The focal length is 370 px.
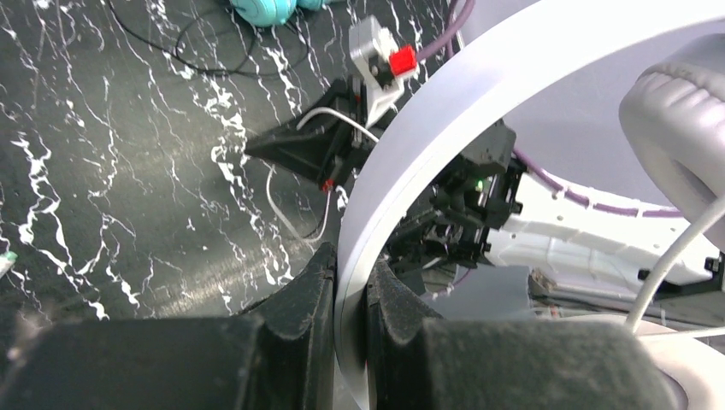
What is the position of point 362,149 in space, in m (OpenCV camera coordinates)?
(0.006, -0.052, 0.331)

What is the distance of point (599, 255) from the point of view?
42.7cm

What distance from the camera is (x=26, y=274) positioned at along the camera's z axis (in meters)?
0.382

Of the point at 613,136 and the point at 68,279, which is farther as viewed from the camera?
the point at 613,136

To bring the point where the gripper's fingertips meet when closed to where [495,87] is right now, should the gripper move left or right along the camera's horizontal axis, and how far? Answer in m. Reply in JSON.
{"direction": "right", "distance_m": 0.031}

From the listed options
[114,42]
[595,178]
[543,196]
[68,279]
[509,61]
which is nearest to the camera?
[509,61]

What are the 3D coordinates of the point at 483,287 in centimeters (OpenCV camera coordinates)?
(26.2, 16.2, 75.6)

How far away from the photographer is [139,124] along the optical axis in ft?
1.448

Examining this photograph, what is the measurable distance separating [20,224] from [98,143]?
0.113 meters

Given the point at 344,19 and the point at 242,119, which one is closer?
the point at 242,119

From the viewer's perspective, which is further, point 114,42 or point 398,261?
point 398,261

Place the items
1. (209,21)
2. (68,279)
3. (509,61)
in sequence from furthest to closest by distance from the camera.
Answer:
(209,21) > (68,279) > (509,61)

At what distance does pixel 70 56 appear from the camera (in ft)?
1.337

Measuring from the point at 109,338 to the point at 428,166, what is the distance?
0.068m

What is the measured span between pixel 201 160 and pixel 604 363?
1.654 ft

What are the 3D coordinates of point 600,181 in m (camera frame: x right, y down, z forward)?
(0.445, -0.049, 0.666)

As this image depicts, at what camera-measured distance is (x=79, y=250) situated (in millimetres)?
406

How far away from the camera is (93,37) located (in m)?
0.419

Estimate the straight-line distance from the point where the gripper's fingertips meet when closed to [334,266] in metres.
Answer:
0.036

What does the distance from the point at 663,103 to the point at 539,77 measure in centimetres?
9.4

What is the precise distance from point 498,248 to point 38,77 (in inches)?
23.31

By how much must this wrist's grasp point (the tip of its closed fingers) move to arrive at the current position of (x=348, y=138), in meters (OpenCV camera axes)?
(-0.004, -0.081, 0.186)

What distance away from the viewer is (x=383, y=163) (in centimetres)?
9.7

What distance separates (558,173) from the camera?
28.18 inches

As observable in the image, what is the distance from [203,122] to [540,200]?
413 mm

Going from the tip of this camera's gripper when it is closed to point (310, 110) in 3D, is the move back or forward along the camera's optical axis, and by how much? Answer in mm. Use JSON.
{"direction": "forward", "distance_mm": 207}

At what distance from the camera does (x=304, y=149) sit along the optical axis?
14.17 inches
